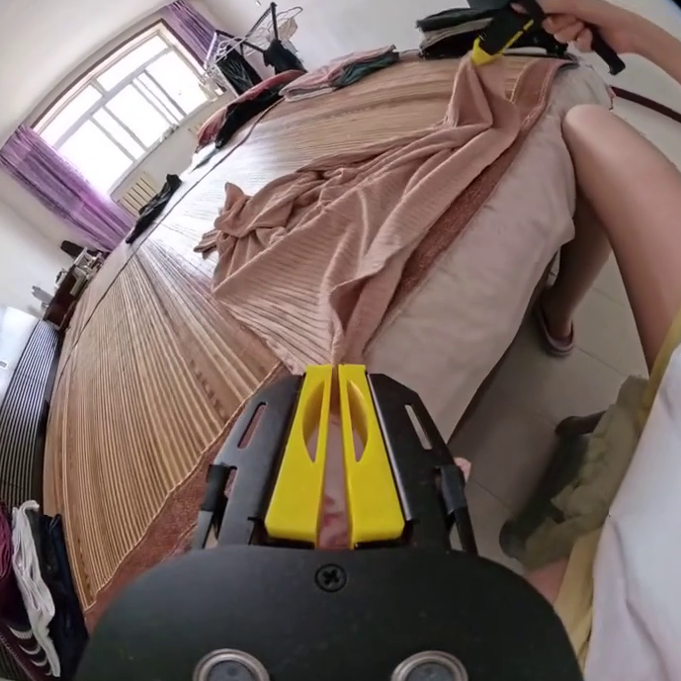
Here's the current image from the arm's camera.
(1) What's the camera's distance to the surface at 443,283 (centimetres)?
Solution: 27.1
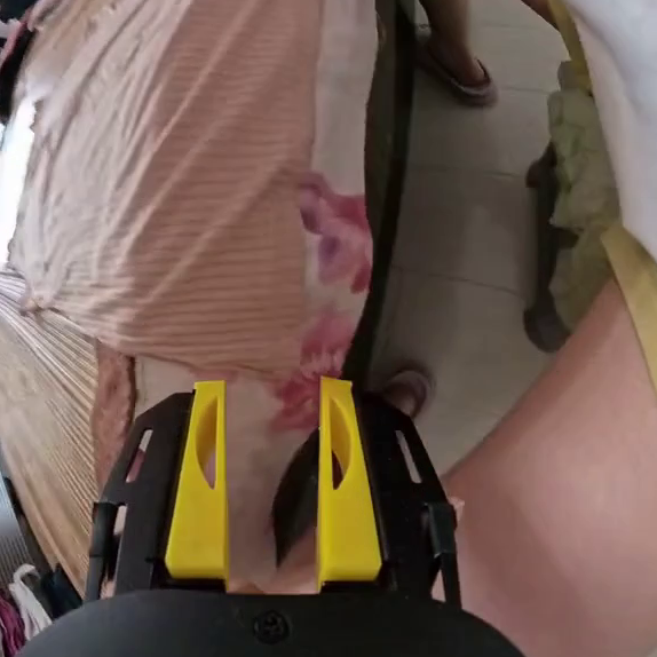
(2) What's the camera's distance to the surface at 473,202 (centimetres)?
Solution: 70.2
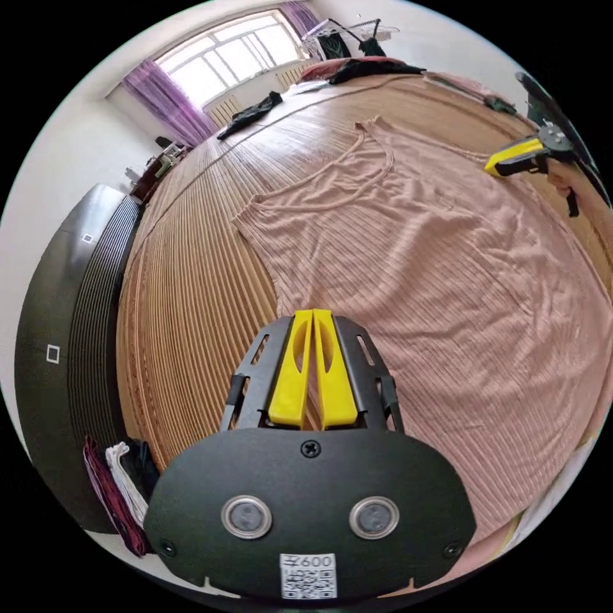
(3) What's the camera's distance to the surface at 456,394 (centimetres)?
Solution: 14.2
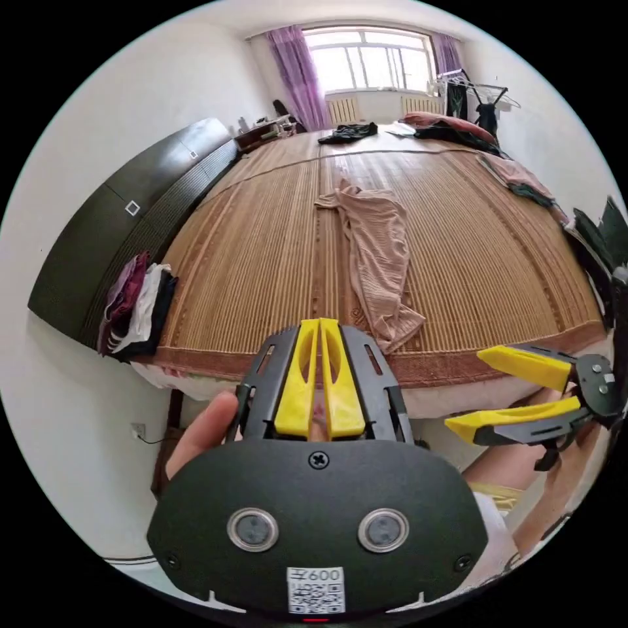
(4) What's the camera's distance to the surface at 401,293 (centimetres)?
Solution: 40.4
